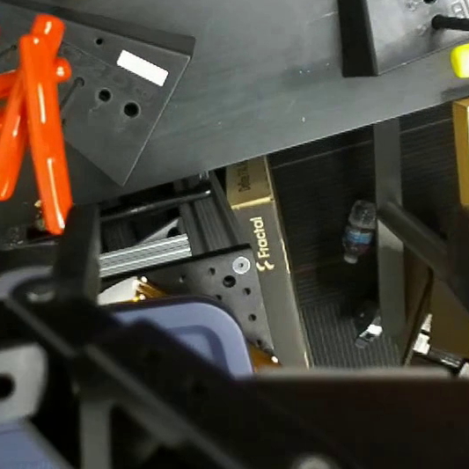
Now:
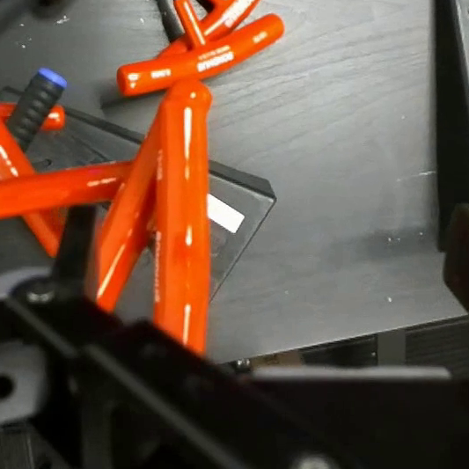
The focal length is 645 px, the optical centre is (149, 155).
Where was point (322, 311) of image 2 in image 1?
[248, 135]
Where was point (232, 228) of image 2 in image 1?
[160, 82]
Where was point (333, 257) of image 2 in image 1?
[254, 92]
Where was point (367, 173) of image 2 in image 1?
[277, 21]
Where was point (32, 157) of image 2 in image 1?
[2, 44]
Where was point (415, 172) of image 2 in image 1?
[320, 15]
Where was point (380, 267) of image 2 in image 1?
[293, 95]
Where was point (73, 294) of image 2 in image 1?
on the gripper
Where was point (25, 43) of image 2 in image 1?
out of view
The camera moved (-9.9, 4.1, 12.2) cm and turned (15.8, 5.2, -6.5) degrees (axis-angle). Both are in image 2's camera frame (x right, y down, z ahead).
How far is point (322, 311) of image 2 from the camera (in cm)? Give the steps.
Match in image 1: (248, 135)
Lens distortion: small
With the camera's turn undone = (248, 135) rotated by (-15.8, -5.2, 6.5) degrees = (182, 324)
Parallax in x = 182 - 322 = -140 px
Pixels from centre = 182 - 149 = 33 px
Depth = (focal length * move right - pixels from centre * move ahead) / parallax = (645 * (-9.9) - 33 * 12.2) / (-140) = (-6385.5 - 402.6) / (-140) = -6788.1 / (-140) = 48.5 cm
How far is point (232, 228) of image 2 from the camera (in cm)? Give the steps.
Match in image 1: (160, 82)
Lens distortion: small
With the camera's turn undone = (160, 82) rotated by (-15.8, -5.2, 6.5) degrees = (99, 259)
Parallax in x = 99 - 232 = -133 px
Pixels from centre = 99 - 149 = -50 px
Depth = (focal length * move right - pixels from centre * move ahead) / parallax = (645 * (-9.9) - (-50) * 12.2) / (-133) = (-6385.5 - (-610)) / (-133) = -5775.5 / (-133) = 43.4 cm
